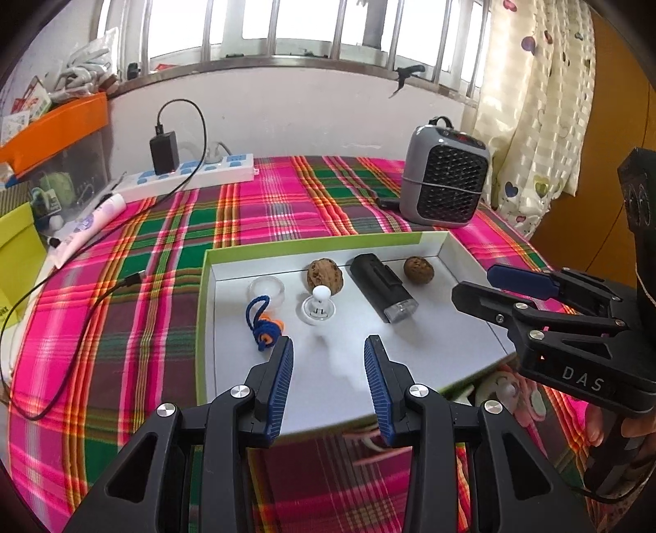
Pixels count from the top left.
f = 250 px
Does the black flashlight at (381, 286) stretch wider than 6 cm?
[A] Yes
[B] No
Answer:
[B] No
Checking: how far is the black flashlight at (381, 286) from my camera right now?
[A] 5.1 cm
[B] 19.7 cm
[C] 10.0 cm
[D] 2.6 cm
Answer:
[B] 19.7 cm
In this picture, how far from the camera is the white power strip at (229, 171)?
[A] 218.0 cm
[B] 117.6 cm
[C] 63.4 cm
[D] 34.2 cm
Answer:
[D] 34.2 cm
